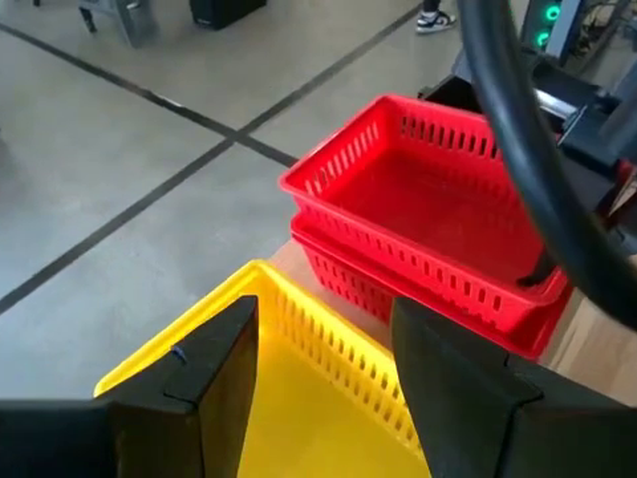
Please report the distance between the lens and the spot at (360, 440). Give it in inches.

9.6 inches.

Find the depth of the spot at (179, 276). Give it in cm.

156.4 centimetres.

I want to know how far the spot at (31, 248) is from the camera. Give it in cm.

171.4 centimetres.

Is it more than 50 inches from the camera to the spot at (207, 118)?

Yes.

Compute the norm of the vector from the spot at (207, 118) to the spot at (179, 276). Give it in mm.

1070 millimetres.

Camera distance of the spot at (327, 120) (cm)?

218.4 centimetres.

